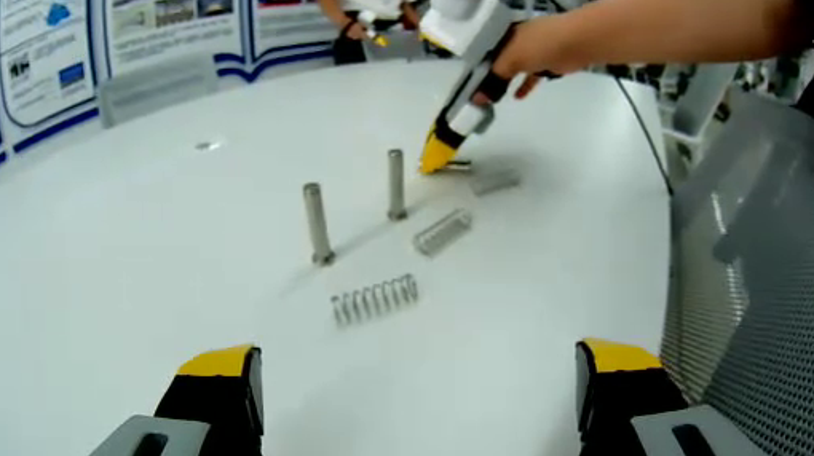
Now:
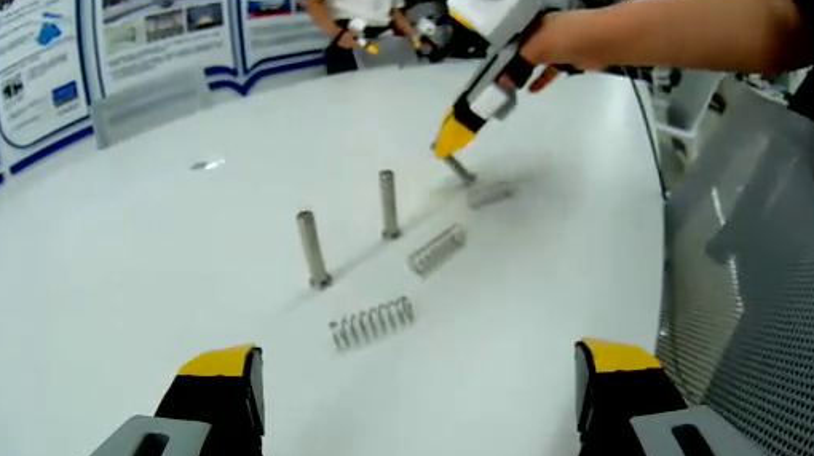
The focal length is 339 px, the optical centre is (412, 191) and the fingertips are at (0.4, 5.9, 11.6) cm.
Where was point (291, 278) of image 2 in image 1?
[293, 254]
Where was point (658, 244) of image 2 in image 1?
[663, 239]
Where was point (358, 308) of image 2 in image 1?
[361, 284]
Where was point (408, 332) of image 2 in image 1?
[411, 311]
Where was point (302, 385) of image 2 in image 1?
[301, 362]
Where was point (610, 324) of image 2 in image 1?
[612, 320]
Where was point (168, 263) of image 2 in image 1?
[168, 239]
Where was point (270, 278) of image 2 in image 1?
[271, 256]
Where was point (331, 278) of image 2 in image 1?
[334, 254]
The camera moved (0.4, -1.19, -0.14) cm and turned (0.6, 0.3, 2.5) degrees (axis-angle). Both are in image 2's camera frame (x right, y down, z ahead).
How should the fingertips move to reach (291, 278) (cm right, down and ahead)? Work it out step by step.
In image 1: (293, 254)
Lens distortion: too large to triangulate
Depth ~ 23.9 cm
Right of the camera ~ -9.2 cm
Down from the camera ~ 6.6 cm
Offset = (right, down, depth) - fingertips = (-9.2, 6.6, 23.9) - (0.4, 5.9, 11.6) = (-9.6, 0.7, 12.3) cm
Between the fingers? no
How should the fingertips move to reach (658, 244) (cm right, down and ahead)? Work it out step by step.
In image 1: (663, 239)
Lens distortion: too large to triangulate
Depth ~ 24.5 cm
Right of the camera ~ 22.2 cm
Down from the camera ~ 4.9 cm
Offset = (right, down, depth) - fingertips = (22.2, 4.9, 24.5) - (0.4, 5.9, 11.6) = (21.8, -1.0, 12.9) cm
Between the fingers? no
